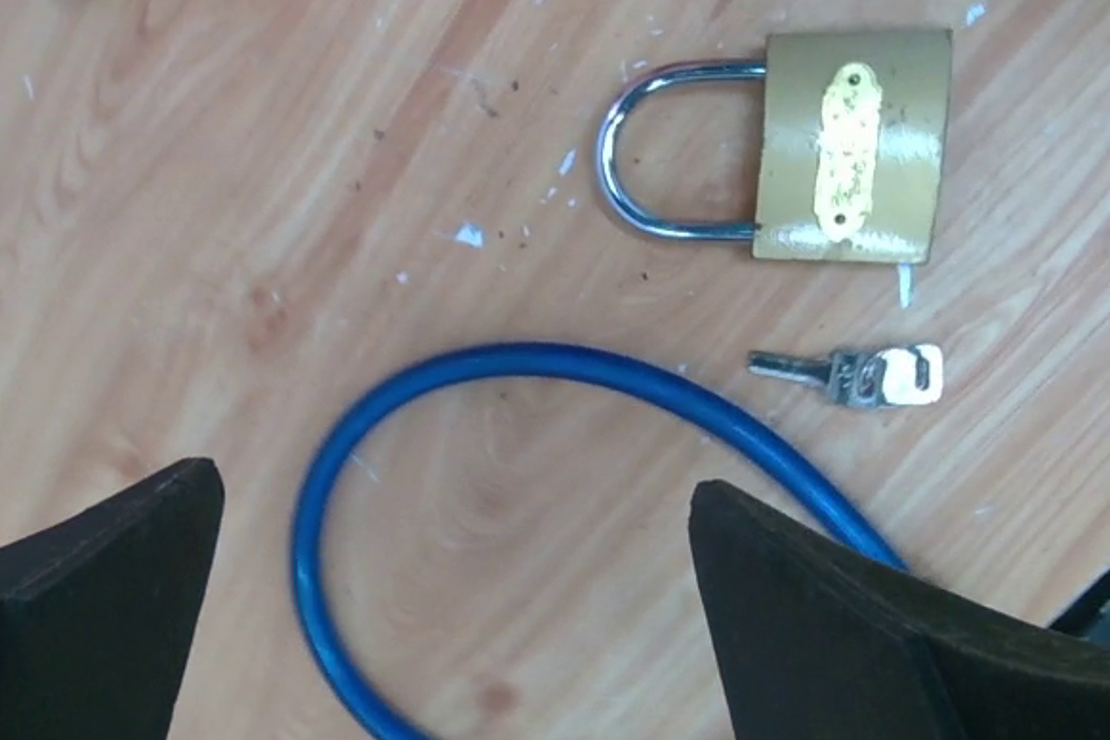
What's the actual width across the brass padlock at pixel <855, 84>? 0.065 m
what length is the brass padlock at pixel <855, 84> 0.100 m
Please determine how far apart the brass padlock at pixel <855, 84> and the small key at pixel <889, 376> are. 0.088 m
